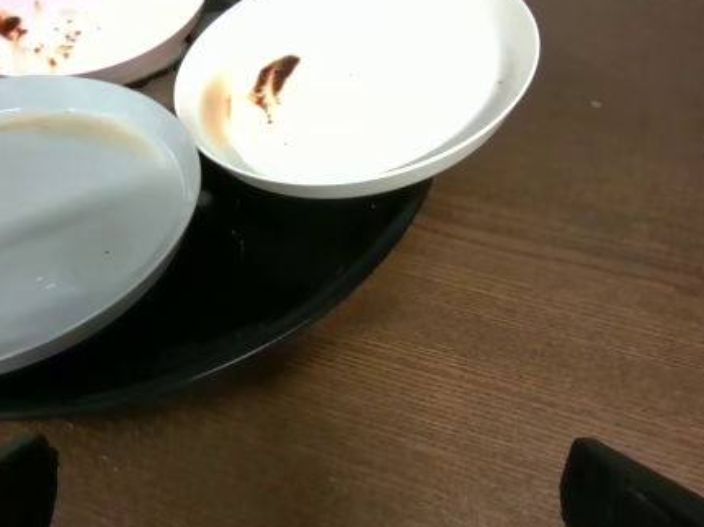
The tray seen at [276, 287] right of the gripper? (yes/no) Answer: no
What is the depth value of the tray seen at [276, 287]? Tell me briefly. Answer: Around 231 mm.
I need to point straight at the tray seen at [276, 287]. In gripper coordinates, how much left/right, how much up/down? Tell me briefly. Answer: Shift 13 mm left and 32 mm down.
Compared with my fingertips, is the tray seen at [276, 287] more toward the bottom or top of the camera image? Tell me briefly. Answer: The tray seen at [276, 287] is closer to the top edge than the fingertips.
